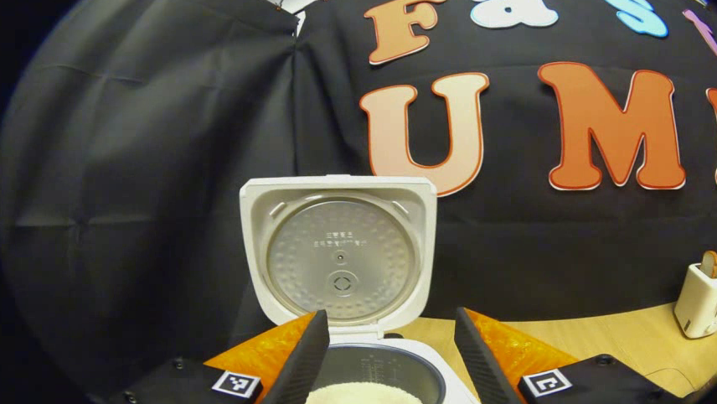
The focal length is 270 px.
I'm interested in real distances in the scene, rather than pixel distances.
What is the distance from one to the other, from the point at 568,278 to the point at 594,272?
7.0 cm

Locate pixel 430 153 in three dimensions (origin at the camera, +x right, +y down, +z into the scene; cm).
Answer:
(17.2, -13.3, 62.1)

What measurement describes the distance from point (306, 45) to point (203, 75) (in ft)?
1.65

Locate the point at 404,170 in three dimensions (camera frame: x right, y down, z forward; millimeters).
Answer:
(114, -90, 663)

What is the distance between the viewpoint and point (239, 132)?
0.78 meters

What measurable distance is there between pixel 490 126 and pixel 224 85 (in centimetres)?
80.8

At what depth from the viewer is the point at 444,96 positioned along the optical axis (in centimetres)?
58.2

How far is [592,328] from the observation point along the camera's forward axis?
391 mm

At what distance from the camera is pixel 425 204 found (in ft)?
1.09

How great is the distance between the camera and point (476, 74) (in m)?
0.53

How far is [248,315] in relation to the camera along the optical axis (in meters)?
0.71

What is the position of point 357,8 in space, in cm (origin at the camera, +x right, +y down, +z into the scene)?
(-3.6, -86.6, 80.3)

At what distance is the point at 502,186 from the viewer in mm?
523

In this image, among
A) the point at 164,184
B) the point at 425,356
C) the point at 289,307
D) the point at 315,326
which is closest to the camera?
the point at 315,326

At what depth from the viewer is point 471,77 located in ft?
1.74

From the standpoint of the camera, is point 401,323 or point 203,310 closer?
point 401,323

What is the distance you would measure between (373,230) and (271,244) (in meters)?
0.14

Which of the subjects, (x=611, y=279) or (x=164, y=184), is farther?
(x=164, y=184)

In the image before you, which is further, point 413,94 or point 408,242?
point 413,94

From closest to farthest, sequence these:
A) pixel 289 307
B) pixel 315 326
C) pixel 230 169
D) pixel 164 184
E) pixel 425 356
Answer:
pixel 315 326 < pixel 425 356 < pixel 289 307 < pixel 164 184 < pixel 230 169

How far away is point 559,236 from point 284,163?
865mm

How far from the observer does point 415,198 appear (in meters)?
0.33

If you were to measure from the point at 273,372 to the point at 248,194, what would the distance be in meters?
0.27
